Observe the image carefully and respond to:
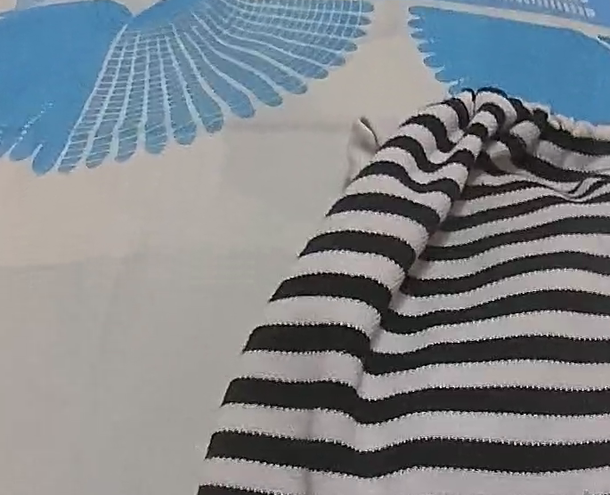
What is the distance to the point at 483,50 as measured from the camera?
0.36 metres

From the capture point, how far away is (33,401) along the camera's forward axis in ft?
0.73

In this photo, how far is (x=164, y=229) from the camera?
272 millimetres

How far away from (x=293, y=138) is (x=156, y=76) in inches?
3.66

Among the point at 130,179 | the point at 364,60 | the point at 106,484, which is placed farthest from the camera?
the point at 364,60

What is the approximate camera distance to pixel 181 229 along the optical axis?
0.889 ft

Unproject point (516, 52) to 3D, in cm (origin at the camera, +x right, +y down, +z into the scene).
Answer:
(11.9, -11.8, 36.3)

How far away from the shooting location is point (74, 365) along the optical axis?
23.1 centimetres

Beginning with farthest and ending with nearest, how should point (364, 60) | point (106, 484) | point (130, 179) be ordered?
point (364, 60) > point (130, 179) > point (106, 484)

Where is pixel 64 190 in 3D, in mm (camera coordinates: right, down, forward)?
(-110, -29, 291)

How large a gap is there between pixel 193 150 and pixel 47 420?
14.0 cm

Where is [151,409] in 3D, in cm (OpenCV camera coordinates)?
(-5.3, 5.4, 21.8)

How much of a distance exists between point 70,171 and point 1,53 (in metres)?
0.14

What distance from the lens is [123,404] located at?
220mm

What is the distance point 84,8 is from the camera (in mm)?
400

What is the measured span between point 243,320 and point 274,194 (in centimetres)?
6.5

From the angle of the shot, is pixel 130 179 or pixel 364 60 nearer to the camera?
pixel 130 179

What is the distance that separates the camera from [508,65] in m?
0.35

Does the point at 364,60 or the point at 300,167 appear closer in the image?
the point at 300,167

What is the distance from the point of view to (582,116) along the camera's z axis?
0.33 metres

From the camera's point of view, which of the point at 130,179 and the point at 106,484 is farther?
the point at 130,179

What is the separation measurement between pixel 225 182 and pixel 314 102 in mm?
69

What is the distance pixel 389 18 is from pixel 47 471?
307 mm
